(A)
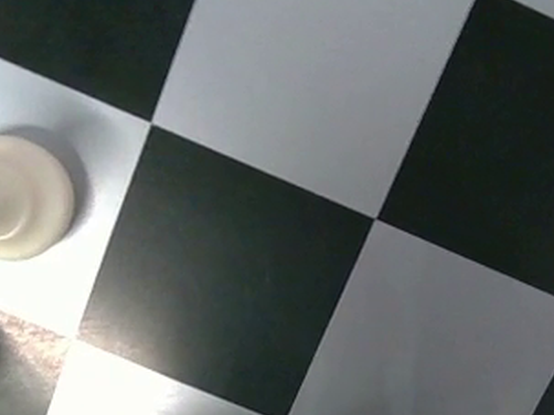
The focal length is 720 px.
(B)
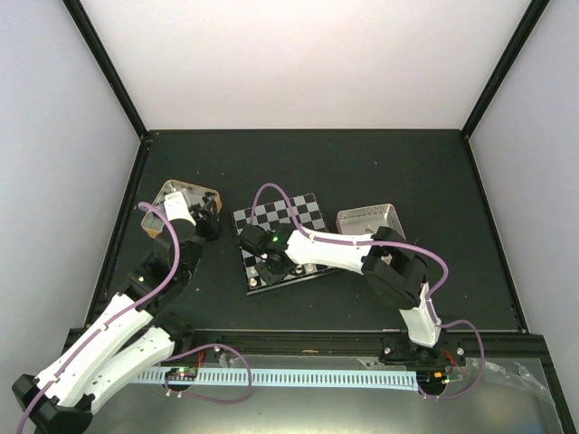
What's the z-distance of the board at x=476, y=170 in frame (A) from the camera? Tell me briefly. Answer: Maybe 4 inches.
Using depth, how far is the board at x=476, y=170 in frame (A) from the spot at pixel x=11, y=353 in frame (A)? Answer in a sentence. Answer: The distance is about 3 inches.
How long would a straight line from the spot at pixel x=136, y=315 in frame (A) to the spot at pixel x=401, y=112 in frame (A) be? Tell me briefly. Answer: Close to 2 inches.
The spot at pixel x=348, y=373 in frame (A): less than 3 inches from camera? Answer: No
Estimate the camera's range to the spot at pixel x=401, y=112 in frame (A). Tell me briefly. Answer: 4 inches from the camera.
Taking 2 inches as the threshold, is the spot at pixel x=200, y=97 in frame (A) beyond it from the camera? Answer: Yes
